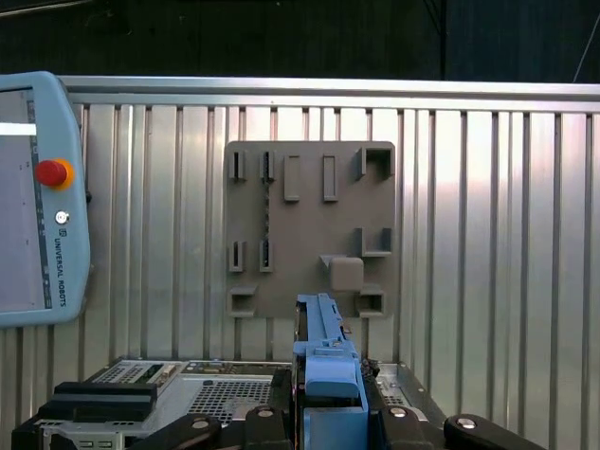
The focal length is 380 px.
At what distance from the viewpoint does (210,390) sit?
375 mm

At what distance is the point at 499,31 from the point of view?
1.296 m

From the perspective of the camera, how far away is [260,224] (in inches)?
18.05

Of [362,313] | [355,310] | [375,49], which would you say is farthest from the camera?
[375,49]

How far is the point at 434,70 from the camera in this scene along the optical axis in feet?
4.231

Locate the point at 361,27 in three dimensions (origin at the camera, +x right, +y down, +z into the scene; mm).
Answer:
(212, -680, 1292)

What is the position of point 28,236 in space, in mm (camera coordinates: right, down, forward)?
(-317, 13, 434)

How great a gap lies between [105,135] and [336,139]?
0.290 metres

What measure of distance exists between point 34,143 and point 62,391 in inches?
11.06

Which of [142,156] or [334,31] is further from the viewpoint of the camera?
[334,31]

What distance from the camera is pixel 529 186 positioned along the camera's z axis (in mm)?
469

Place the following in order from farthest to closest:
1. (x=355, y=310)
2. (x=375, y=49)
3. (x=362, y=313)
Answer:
(x=375, y=49), (x=355, y=310), (x=362, y=313)

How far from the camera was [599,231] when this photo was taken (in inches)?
18.42

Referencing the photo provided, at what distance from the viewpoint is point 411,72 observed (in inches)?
50.77

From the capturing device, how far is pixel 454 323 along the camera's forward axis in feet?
1.529

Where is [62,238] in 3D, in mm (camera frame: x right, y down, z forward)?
(-274, 15, 428)

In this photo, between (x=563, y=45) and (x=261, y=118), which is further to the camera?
(x=563, y=45)

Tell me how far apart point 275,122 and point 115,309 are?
309 millimetres

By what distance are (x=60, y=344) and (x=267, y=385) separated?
28.0cm

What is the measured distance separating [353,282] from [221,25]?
1.267m

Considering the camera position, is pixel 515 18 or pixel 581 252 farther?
pixel 515 18

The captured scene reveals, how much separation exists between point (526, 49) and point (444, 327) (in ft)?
4.161

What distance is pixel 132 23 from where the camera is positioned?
51.23 inches
